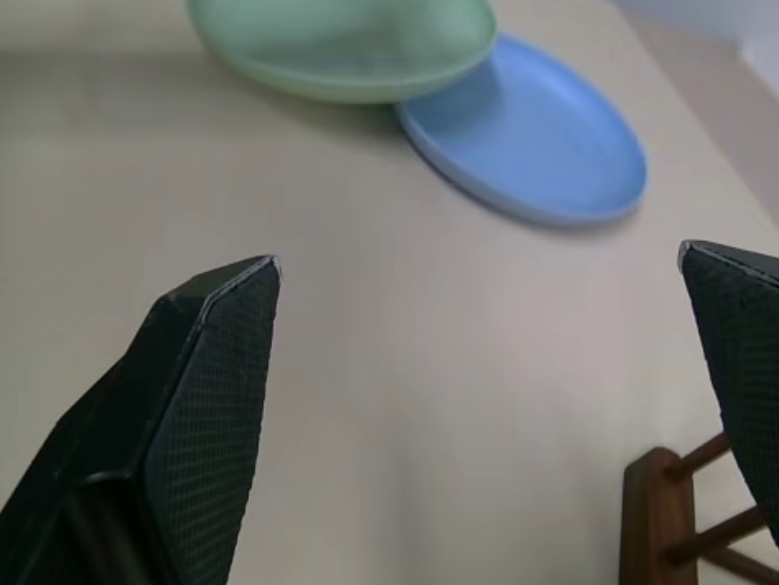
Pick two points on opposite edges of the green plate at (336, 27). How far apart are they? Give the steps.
Actual span ≈ 18.9 cm
Edges: (196, 27), (496, 27)
Apparent span = 496 - 196 = 300 px
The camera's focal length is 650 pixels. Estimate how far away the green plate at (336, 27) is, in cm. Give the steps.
Depth = focal length × actual span / apparent span = 650 × 18.9 / 300 = 40.9 cm
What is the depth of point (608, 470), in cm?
29.0
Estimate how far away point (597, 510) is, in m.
0.274
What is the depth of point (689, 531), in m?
0.264
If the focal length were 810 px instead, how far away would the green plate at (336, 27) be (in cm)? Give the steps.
Depth = focal length × actual span / apparent span = 810 × 18.9 / 300 = 51.0 cm
